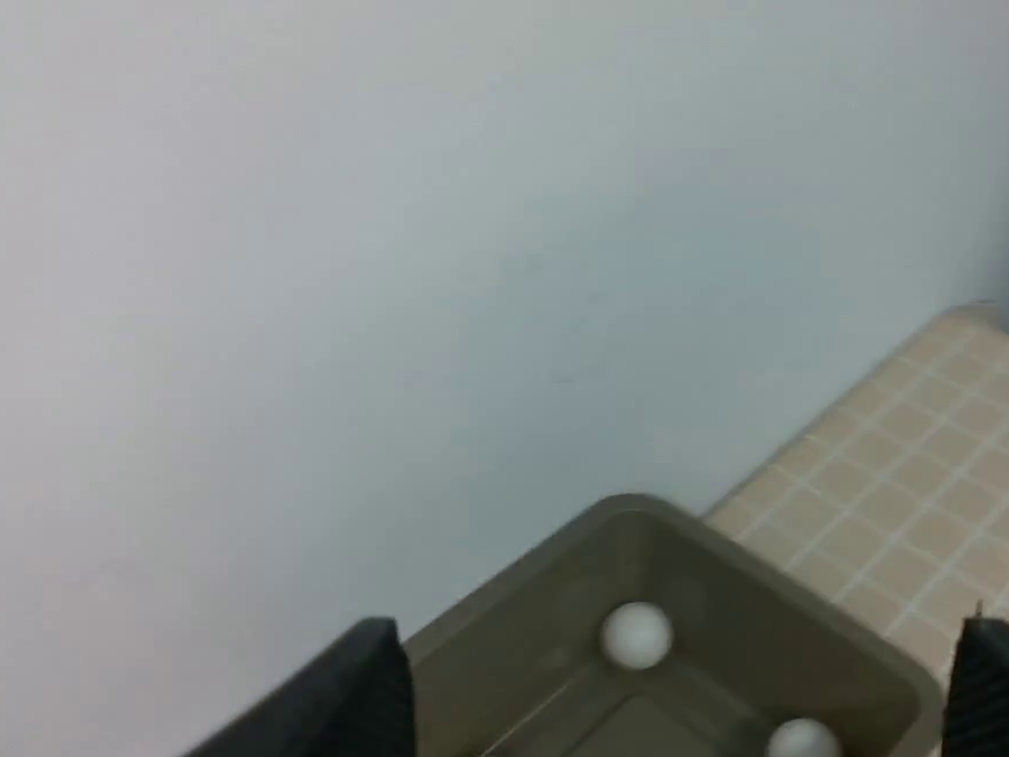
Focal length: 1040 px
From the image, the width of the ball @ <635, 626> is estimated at 0.041 m.
